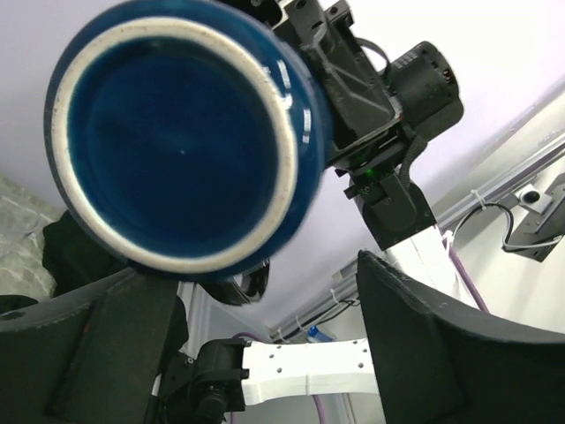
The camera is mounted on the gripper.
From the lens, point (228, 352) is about 0.450 meters away.
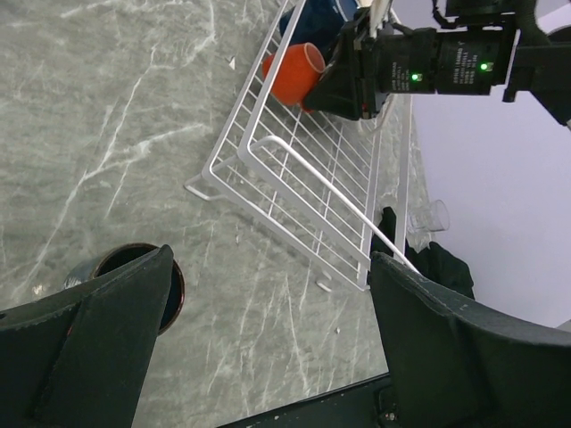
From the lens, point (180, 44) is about 0.398 meters away.
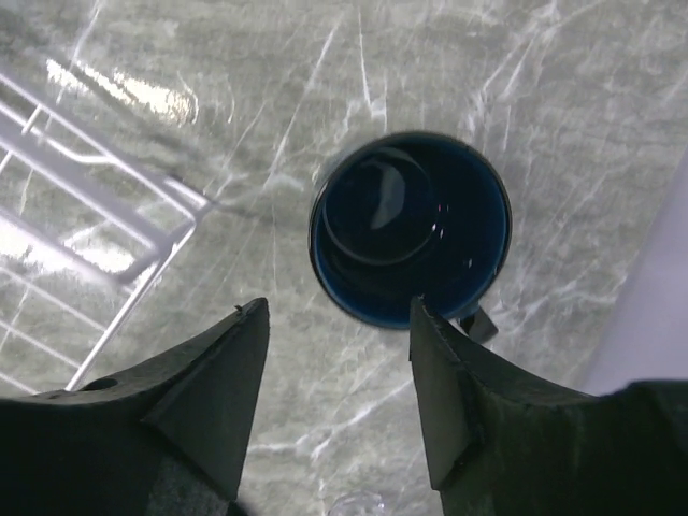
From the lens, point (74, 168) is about 0.236 meters away.
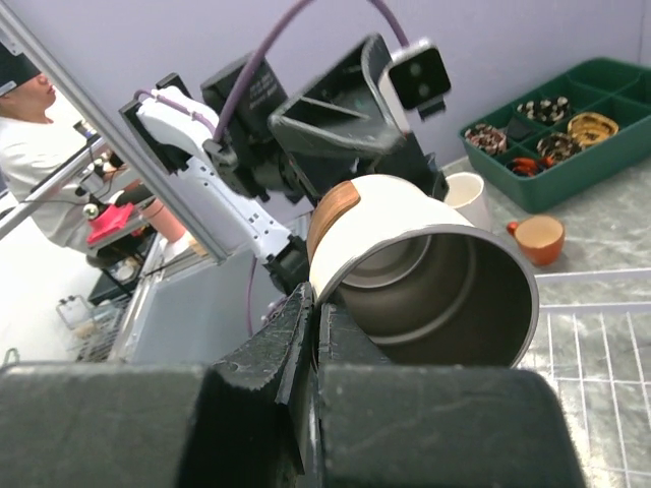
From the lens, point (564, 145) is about 0.652 meters away.
